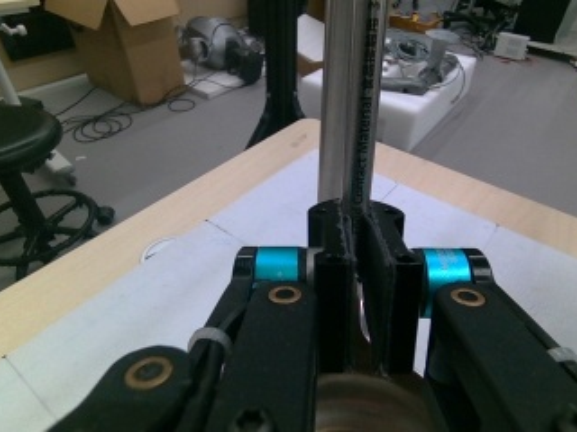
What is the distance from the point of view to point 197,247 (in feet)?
1.310

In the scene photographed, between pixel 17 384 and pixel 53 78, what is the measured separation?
2488 millimetres

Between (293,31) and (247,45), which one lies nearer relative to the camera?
(293,31)

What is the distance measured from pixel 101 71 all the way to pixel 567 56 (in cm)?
314.6

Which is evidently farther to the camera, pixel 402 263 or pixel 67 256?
pixel 67 256

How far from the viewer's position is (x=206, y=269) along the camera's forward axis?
1.236ft

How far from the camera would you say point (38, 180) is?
1.585 m

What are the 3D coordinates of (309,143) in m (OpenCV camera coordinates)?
(0.031, -0.108, 0.580)

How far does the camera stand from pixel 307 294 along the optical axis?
0.069 metres

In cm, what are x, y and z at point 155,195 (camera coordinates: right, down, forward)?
(-50.2, -7.9, 152.4)

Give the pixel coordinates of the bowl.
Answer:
[365,405]

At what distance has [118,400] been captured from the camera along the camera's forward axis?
0.051 metres

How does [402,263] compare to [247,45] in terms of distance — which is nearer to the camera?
[402,263]

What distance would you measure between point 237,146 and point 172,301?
1.506 m

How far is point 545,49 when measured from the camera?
9.175 ft

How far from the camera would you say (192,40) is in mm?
2294

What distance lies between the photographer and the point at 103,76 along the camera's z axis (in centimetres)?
218.2

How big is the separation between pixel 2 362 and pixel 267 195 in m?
0.282
